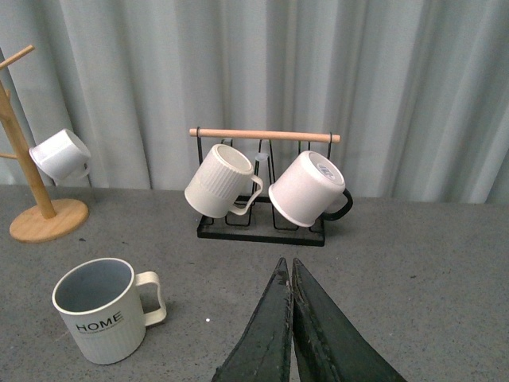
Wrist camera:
- To keep the mug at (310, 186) from colliding with the cup, which sideways direction in the image should it not be moved, right or left?
- left
- Plotting raw top-origin pixel (x, y) centers on a standard y-up chart, which point sits nearer the chart's top, the cup or the mug?
- the cup
- Going by the picture, should the cup be shifted right or left to make it more off-centre?
- left
